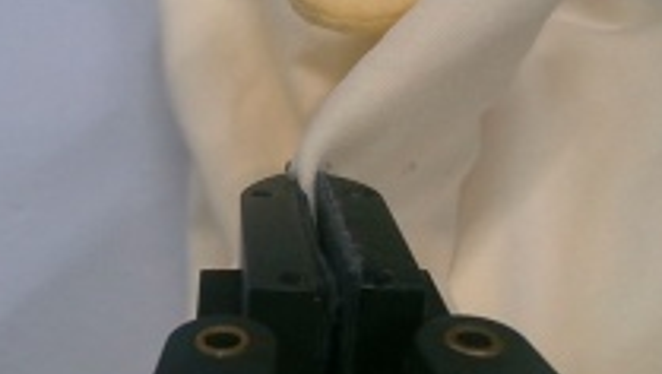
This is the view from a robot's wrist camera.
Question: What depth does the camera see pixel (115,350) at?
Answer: 14.8 centimeters

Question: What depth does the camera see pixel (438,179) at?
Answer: 14.8 centimeters

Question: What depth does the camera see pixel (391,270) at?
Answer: 8.4 centimeters

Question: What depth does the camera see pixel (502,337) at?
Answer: 7.7 centimeters

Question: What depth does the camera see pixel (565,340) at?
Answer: 14.8 centimeters

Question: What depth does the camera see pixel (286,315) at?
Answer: 8.1 centimeters

